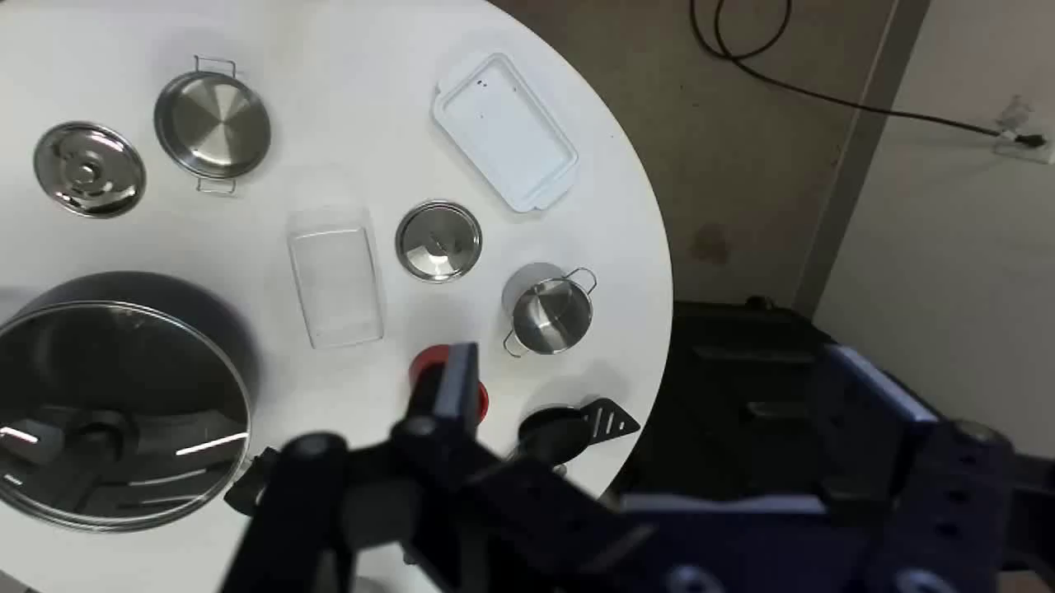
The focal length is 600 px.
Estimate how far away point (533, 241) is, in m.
0.706
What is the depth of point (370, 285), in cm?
65.8
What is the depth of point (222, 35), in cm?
56.6
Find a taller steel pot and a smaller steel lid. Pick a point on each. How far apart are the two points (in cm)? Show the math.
Taller steel pot: pixel (552, 316), depth ≈ 66.7 cm
Smaller steel lid: pixel (438, 241), depth ≈ 67.4 cm
Difference across the image ≈ 15.1 cm
Depth difference = 67.4 - 66.7 = 0.7 cm
Distance = √(difference across the image² + depth difference²) = √(15.1² + 0.7²) = 15.1 cm
